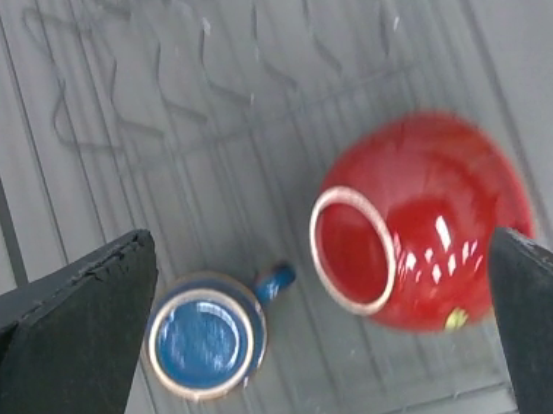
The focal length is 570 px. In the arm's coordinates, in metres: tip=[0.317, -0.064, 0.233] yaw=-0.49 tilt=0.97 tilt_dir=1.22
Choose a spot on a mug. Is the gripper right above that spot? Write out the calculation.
Mug: pixel (206, 340)
Going straight down, the gripper lands at: (372, 232)
Offset right in the picture: about -0.081 m
Offset up in the picture: about -0.051 m
Picture right, in the arm's axes = (cos(yaw), sin(yaw)) = (cos(-0.49), sin(-0.49)) = (0.882, -0.471)
Picture up, in the arm's axes = (-sin(yaw), cos(yaw)) = (0.471, 0.882)
Move = offset right * picture right + offset up * picture up = -0.081 * (0.882, -0.471) + (-0.051) * (0.471, 0.882) = (-0.095, -0.007) m
Goal = tip + move = (0.317, -0.064) + (-0.095, -0.007) = (0.222, -0.071) m
Distance to move = sqrt((-0.095)^2 + (-0.007)^2) = 0.095 m
Lined up (within 0.02 m)? 0.095 >= 0.02, so no
